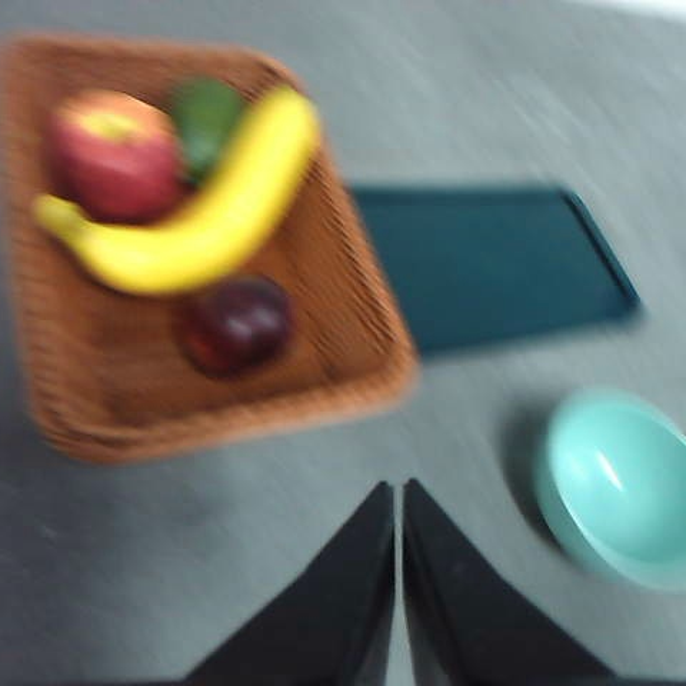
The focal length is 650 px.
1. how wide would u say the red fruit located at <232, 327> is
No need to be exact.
Looks like 7 centimeters.
